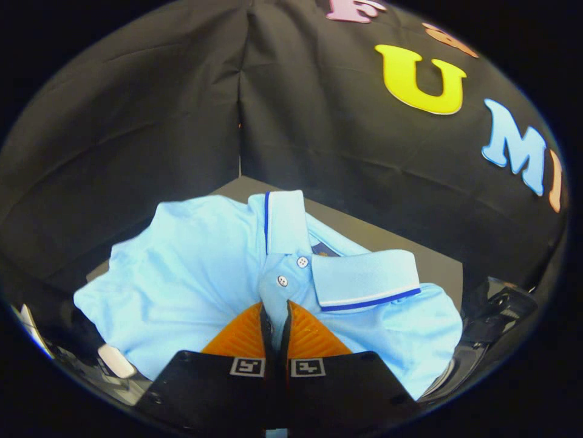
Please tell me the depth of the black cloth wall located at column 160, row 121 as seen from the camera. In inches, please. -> 16.9 in
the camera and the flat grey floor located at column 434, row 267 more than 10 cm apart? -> Yep
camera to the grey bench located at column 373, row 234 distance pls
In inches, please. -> 10.6 in
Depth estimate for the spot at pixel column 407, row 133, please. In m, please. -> 0.520 m
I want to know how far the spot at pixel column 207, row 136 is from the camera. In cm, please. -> 55.4 cm
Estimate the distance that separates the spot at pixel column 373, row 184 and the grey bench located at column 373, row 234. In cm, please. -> 47.7 cm
